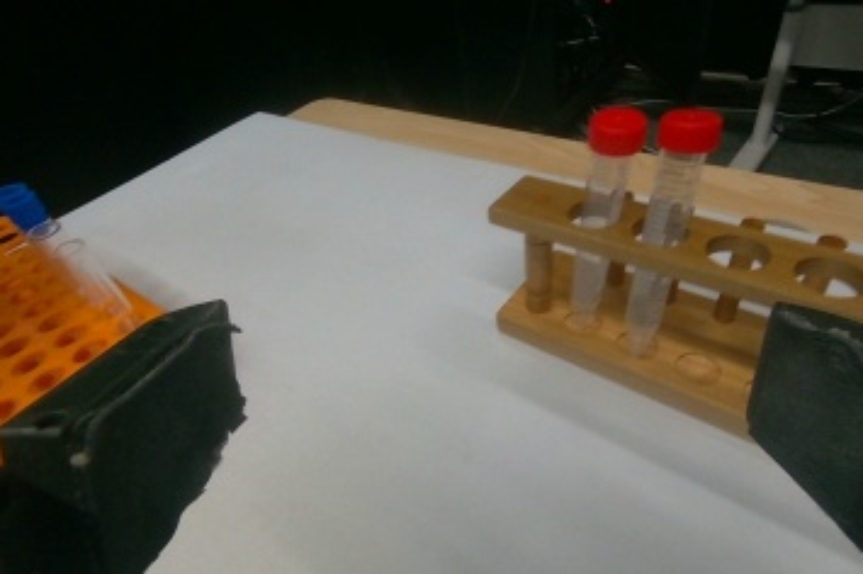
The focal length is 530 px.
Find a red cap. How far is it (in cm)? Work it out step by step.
Position in the image: (618, 125)
Endpoints: (589, 131), (645, 131)
Span in pixels = 645 − 589 = 56 px
Physical span ≈ 2.0 cm
Depth = focal length × physical span ÷ span in pixels = 530 × 2.0 ÷ 56 = 18.9 cm
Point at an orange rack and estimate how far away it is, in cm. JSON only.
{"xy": [13, 331], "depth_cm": 29.5}
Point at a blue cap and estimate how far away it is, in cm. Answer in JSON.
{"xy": [13, 200], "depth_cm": 26.4}
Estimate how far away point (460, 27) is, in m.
1.49
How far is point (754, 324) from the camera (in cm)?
26.4
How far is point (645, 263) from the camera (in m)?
0.21
